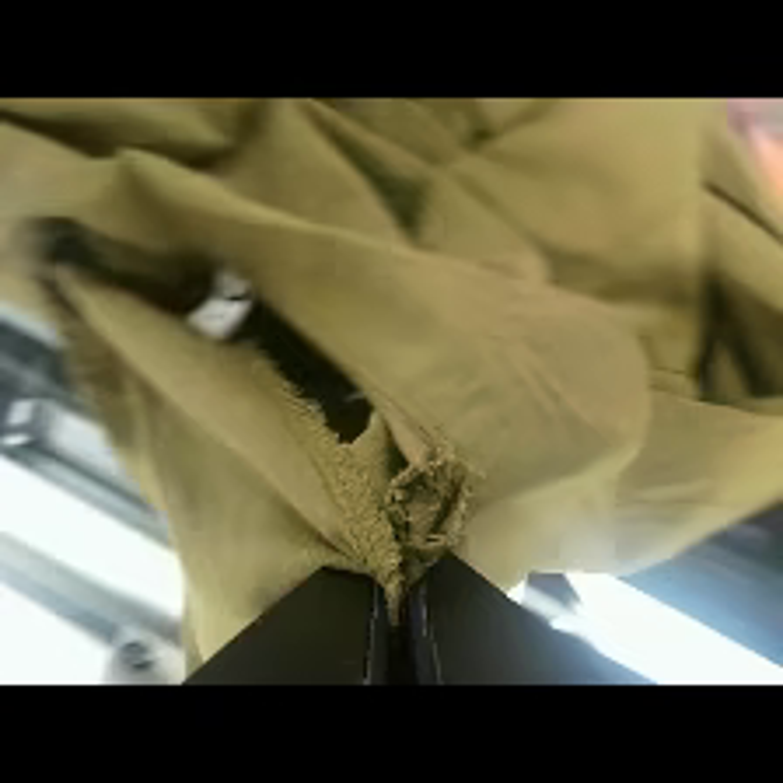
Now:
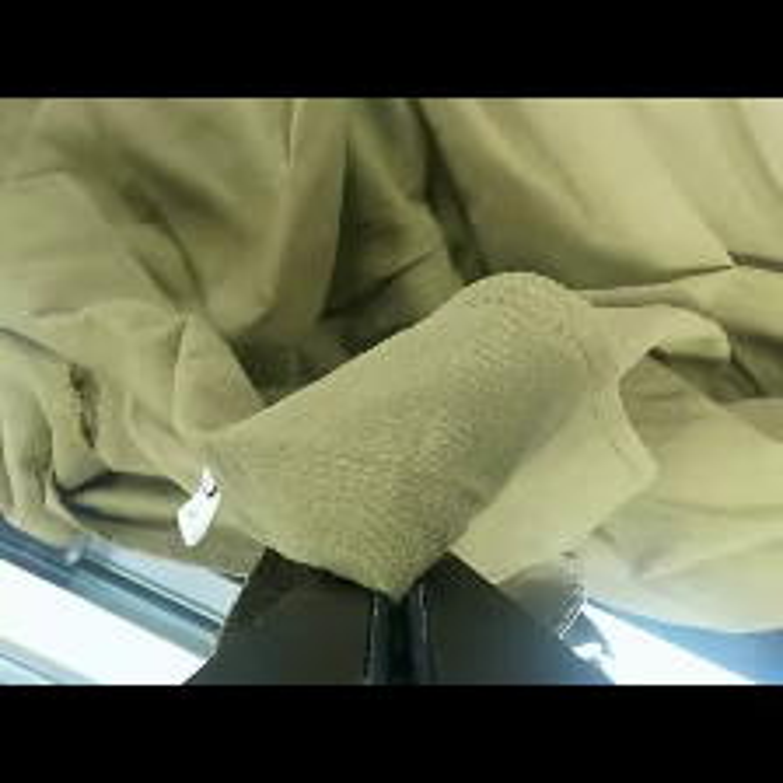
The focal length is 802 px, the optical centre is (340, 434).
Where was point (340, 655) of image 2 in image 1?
on the gripper
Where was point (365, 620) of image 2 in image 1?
on the gripper
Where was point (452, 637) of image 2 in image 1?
on the gripper
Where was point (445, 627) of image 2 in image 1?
on the gripper
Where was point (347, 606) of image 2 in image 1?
on the gripper
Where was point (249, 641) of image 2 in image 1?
on the gripper
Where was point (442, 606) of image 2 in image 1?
on the gripper
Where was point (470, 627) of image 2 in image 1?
on the gripper
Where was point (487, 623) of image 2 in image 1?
on the gripper
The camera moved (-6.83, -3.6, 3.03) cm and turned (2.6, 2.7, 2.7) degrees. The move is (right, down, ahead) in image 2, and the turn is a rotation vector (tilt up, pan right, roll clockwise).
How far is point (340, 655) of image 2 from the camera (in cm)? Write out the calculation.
Same point in image 1: it moves with the camera, so can't triangulate
Depth by eye ≈ 11.0 cm
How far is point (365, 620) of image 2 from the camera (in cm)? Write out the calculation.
Same point in image 1: it moves with the camera, so can't triangulate
Depth by eye ≈ 12.3 cm
